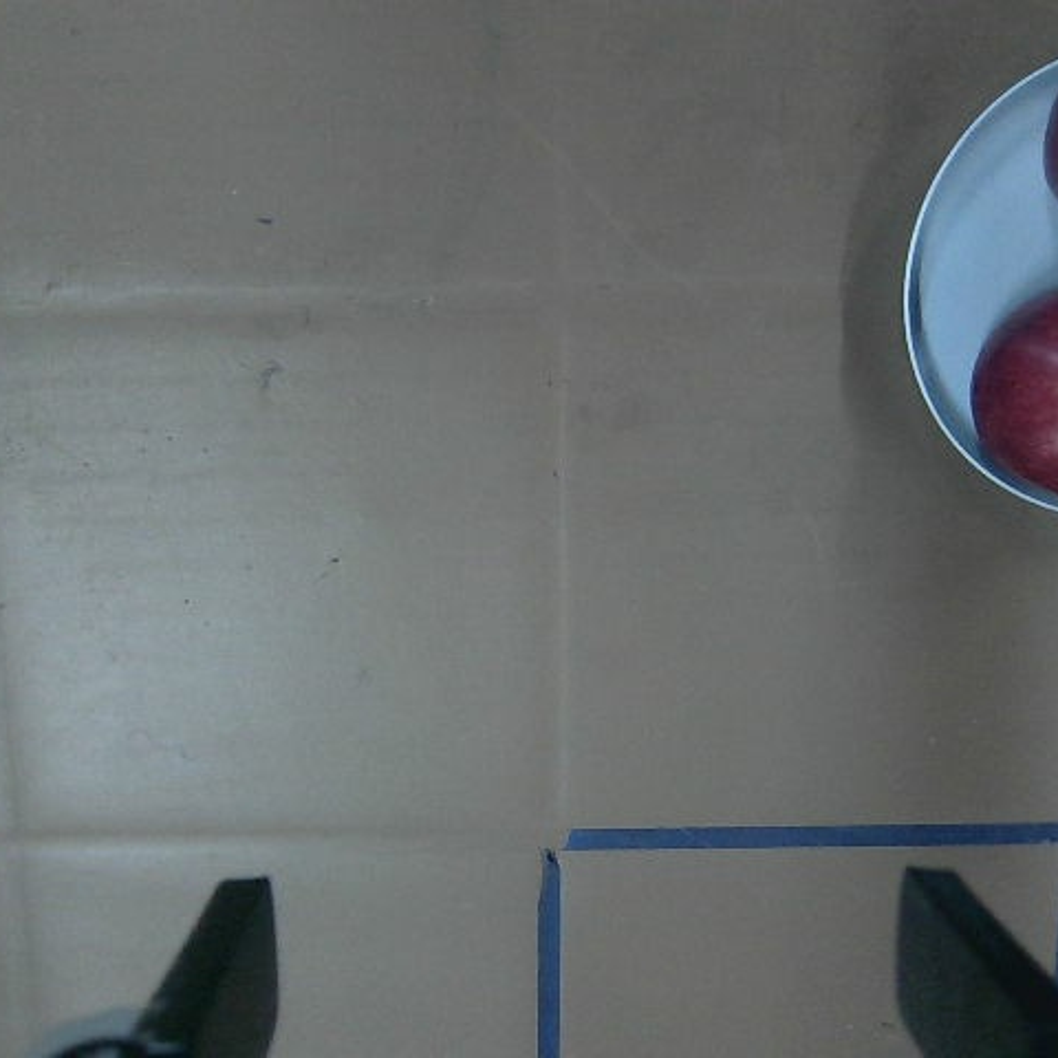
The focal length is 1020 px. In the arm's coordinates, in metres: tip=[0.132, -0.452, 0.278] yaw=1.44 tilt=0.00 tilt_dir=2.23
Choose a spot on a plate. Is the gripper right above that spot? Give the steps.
Plate: pixel (964, 265)
Spot straight below the gripper: (537, 601)
Gap right in the picture ≈ 0.174 m
Gap up in the picture ≈ 0.134 m
Picture right, in the arm's axes = (cos(yaw), sin(yaw)) = (cos(1.44), sin(1.44)) = (0.130, 0.991)
Picture up, in the arm's axes = (-sin(yaw), cos(yaw)) = (-0.991, 0.130)
Move = gap right * picture right + gap up * picture up = 0.174 * (0.130, 0.991) + 0.134 * (-0.991, 0.130) = (-0.110, 0.190) m
New position = tip + move = (0.132, -0.452) + (-0.110, 0.190) = (0.022, -0.262) m
Length of the move = sqrt((-0.110)^2 + 0.190^2) = 0.220 m
Lined up (within 0.02 m)? 0.220 >= 0.02, so no
